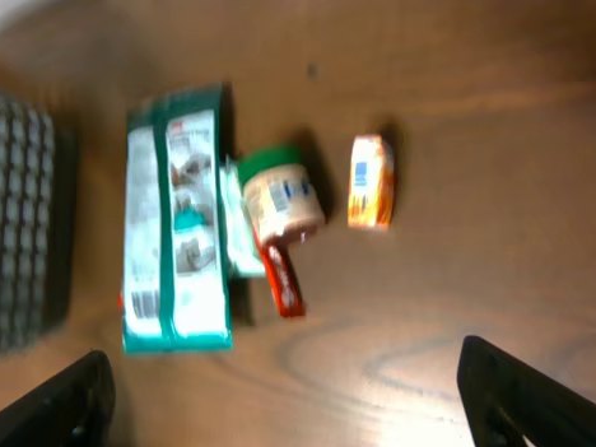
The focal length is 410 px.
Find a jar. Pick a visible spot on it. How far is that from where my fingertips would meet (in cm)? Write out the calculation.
Where the fingertips would meet: pixel (275, 379), depth: about 9.5 cm
Jar: pixel (287, 217), depth: about 36.5 cm
Forward = object depth - fingertip depth = 36.5 - 9.5 = 27.0 cm
Right of the fingertips: about 1.0 cm
Down from the fingertips: about -4.4 cm
Total distance = sqrt(forward^2 + right^2 + down^2) = sqrt(27.0^2 + 1.0^2 + (-4.4)^2) = 27.4 cm
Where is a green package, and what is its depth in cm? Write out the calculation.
Pixel: (176, 262)
Edge pixels: (169, 95), (178, 349)
Apparent span = sqrt((178 - 169)^2 + (349 - 95)^2) = 254 px
True span: about 29.4 cm
Depth = focal length * true span / apparent span = 410 * 29.4 / 254 = 47.5 cm
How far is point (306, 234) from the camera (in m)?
0.409
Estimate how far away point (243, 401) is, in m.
0.446
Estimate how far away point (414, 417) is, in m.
0.358
